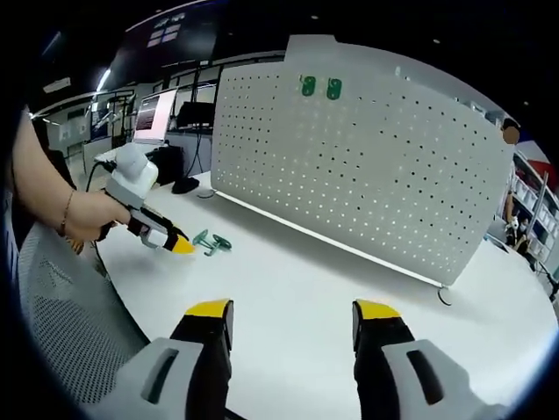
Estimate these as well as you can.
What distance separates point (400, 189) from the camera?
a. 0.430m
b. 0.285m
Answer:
b. 0.285m
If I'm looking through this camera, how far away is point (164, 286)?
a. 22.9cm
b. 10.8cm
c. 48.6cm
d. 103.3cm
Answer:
a. 22.9cm
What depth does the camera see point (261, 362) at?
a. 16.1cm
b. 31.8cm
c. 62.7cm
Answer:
a. 16.1cm
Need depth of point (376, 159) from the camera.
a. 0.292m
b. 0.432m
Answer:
a. 0.292m
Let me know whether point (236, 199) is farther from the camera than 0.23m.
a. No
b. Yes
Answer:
b. Yes
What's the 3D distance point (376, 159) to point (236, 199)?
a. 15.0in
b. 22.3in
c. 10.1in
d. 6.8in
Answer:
a. 15.0in
